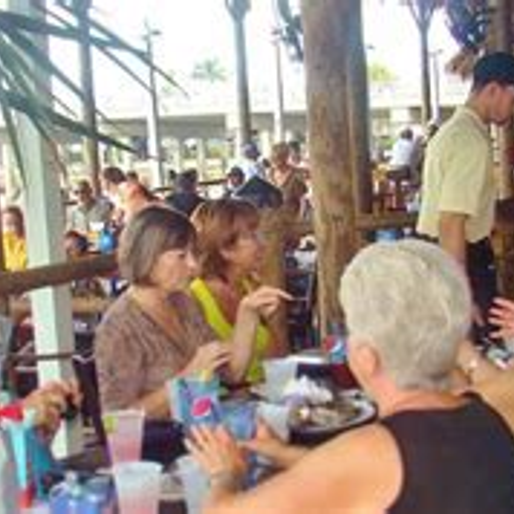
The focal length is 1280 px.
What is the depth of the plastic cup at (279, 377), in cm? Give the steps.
Edges: (283, 357), (274, 399)
Actual span ≈ 9.2 cm
Span in pixels = √((283 − 274)² + (399 − 357)²) = 43 px
Depth = focal length × actual span ÷ span in pixels = 1280 × 9.2 ÷ 43 = 273.9 cm
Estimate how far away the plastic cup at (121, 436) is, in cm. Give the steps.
Edges: (124, 409), (124, 463)
Actual span ≈ 8.8 cm
Span in pixels = 463 − 409 = 54 px
Depth = focal length × actual span ÷ span in pixels = 1280 × 8.8 ÷ 54 = 208.6 cm
